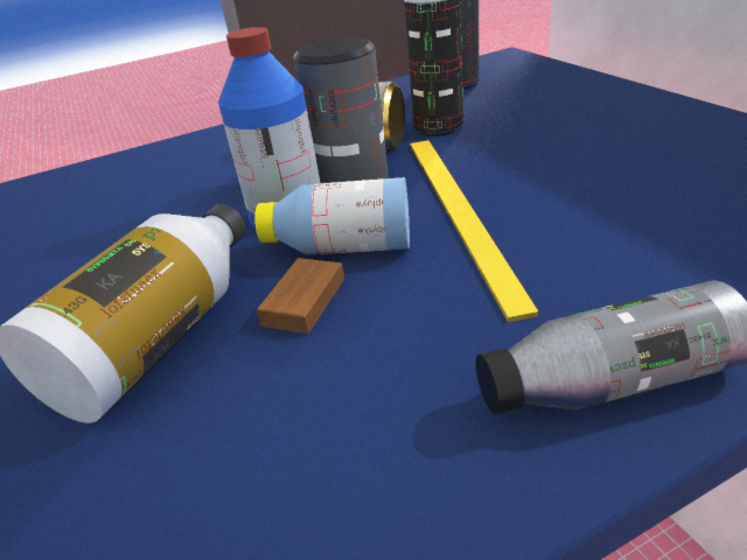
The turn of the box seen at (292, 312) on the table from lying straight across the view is 70°.
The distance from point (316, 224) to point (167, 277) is 0.113 meters.
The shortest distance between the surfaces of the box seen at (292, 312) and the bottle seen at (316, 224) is 0.010 meters.
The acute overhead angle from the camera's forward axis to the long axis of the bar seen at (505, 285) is 4°.
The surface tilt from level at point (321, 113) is 90°.
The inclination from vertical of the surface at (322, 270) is 90°.
